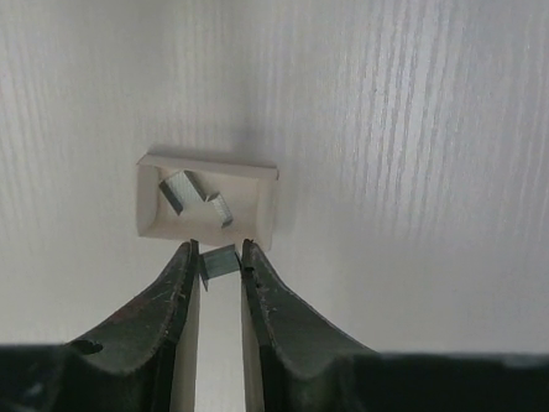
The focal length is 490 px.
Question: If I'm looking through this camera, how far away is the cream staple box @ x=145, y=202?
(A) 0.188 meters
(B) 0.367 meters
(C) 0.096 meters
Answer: A

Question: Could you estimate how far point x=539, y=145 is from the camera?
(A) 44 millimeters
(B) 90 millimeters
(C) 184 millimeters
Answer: C

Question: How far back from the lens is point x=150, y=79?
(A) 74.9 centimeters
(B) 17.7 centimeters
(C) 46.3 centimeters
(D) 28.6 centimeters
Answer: B

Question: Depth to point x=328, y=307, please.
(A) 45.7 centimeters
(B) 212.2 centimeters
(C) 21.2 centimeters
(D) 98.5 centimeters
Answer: C

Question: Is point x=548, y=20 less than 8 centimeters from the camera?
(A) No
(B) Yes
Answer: A

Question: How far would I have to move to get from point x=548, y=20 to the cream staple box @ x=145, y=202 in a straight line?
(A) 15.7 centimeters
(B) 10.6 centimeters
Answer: A

